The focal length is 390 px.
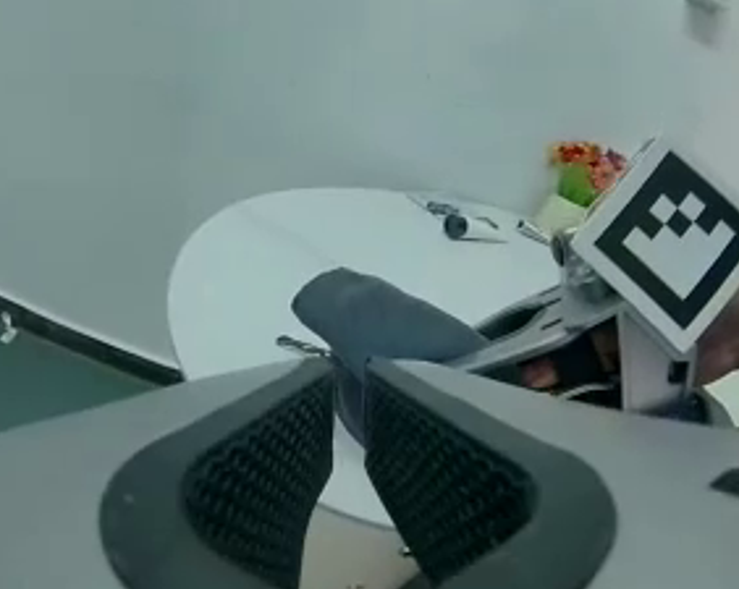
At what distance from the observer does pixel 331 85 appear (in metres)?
0.652

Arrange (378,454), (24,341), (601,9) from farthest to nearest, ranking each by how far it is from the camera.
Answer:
(24,341), (601,9), (378,454)

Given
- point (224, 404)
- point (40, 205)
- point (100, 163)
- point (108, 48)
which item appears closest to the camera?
point (224, 404)

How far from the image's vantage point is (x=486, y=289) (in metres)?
0.507

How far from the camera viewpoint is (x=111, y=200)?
803 mm

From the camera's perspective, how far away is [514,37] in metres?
0.597

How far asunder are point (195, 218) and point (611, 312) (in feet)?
2.749

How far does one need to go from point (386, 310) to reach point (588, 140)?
0.701 m

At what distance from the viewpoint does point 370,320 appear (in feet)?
0.792

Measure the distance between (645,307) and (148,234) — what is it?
95.2 centimetres

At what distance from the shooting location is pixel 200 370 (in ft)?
0.964

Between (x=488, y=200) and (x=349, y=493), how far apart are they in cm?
66.0

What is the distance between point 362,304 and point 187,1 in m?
0.713

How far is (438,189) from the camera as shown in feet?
2.514

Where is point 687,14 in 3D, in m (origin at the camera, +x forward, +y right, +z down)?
(0.548, 0.674, -0.508)

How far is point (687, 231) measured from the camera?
0.134 m

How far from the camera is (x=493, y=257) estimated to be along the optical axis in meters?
0.592

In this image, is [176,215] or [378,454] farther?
[176,215]

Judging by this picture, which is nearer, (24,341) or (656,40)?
(656,40)

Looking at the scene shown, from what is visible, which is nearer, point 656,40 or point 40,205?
point 656,40

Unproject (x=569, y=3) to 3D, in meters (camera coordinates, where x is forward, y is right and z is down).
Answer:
(0.555, 0.390, -0.507)

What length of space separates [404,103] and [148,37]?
0.538m

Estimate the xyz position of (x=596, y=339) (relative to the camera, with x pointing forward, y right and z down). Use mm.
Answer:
(166, 97, 23)
